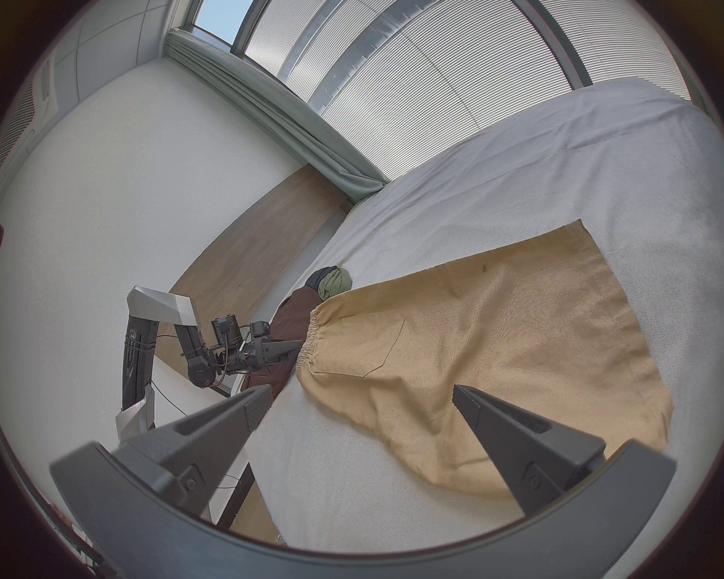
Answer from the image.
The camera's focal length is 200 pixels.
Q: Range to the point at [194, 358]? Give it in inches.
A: 12 inches.
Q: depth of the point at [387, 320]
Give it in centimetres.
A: I'd estimate 30 centimetres.
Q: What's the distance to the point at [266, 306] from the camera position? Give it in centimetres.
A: Roughly 96 centimetres.
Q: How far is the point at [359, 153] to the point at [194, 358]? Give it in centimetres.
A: About 132 centimetres apart.
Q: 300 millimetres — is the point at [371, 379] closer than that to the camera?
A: Yes.
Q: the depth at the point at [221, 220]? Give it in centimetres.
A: Around 89 centimetres.
